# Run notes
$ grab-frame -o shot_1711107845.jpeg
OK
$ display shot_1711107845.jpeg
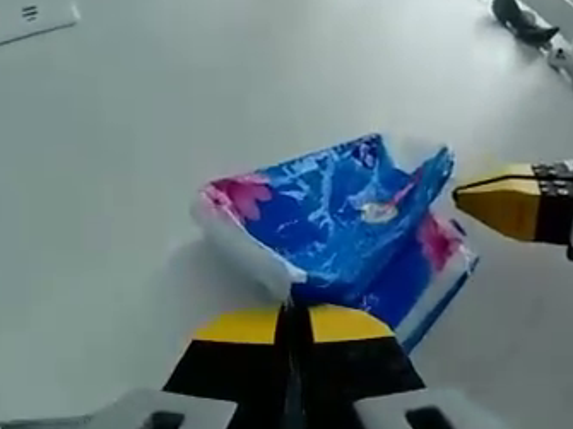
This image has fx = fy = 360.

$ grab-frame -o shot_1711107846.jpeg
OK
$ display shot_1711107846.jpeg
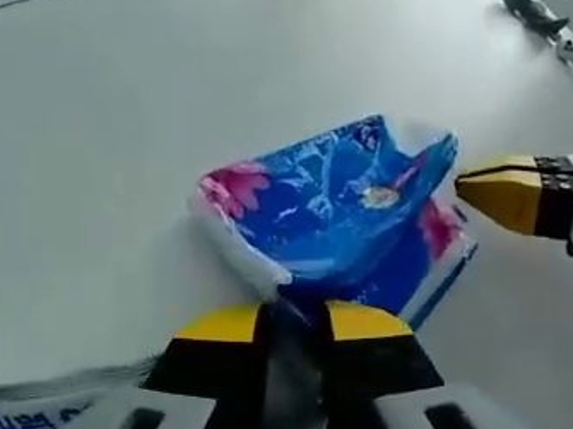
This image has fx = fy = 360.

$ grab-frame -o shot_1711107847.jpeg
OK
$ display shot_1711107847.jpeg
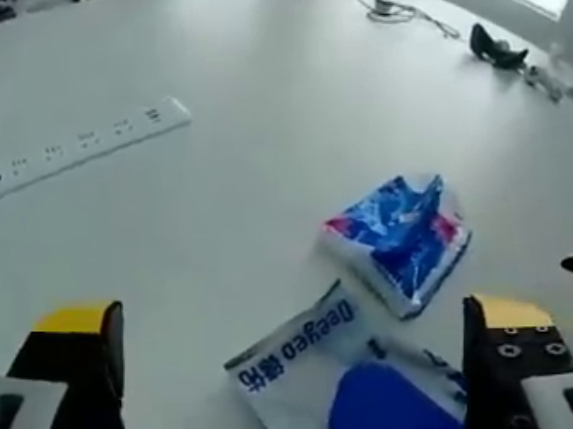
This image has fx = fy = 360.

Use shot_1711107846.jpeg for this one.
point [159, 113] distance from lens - 17.7 cm
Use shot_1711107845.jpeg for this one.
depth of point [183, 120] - 20.1 cm
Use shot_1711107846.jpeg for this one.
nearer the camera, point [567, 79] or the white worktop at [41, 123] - the white worktop at [41, 123]
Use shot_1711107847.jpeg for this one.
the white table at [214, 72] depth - 48.9 cm
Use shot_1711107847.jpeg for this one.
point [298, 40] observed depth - 63.2 cm
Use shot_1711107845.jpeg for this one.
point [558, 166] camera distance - 16.1 cm
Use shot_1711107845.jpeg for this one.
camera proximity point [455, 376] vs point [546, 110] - point [455, 376]
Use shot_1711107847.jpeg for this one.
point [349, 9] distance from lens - 87.8 cm
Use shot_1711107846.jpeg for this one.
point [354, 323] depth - 9.9 cm
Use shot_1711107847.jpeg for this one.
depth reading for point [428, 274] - 29.5 cm
